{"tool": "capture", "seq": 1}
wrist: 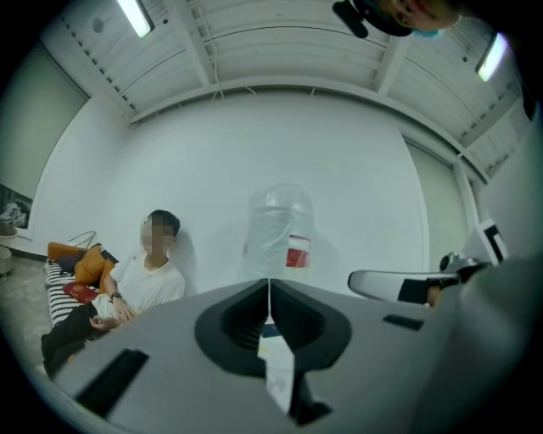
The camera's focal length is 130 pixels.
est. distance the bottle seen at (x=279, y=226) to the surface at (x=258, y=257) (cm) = 10.7
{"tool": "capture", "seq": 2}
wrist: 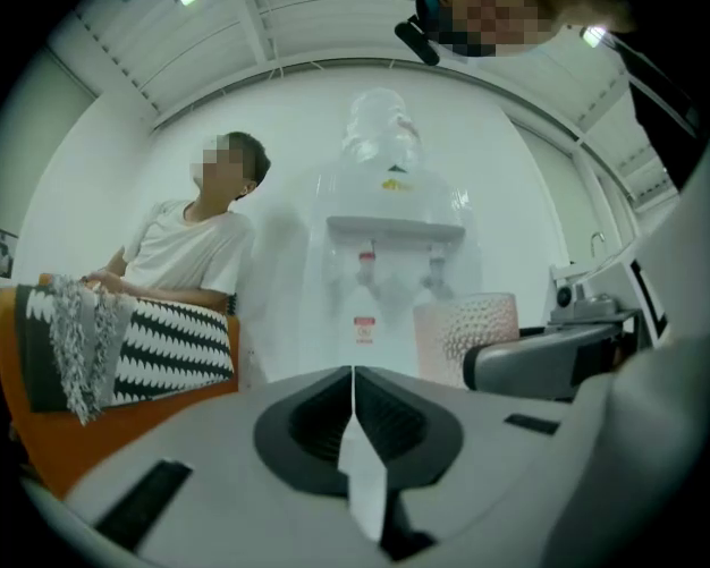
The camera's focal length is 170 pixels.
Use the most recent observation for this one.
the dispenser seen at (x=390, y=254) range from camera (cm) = 28.6
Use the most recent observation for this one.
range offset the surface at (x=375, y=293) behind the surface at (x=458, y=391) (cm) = 20.9
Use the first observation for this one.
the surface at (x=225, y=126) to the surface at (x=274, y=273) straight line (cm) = 107.7
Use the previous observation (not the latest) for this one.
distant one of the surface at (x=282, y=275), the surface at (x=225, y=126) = surface at (x=225, y=126)
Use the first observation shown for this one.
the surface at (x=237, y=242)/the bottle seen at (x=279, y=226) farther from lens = surface at (x=237, y=242)
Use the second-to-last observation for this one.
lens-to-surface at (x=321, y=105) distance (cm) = 90.0
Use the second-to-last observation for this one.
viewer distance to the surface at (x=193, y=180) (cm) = 72.8
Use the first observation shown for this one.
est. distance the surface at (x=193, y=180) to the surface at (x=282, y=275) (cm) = 77.2
